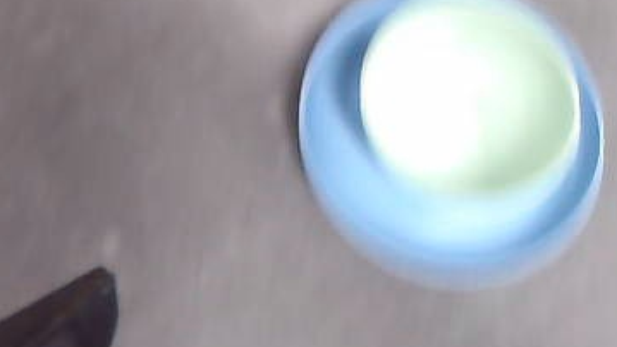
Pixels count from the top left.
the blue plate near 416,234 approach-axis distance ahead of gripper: 0.317 metres
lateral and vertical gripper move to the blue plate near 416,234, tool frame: right: 0.004 metres, then down: 0.177 metres
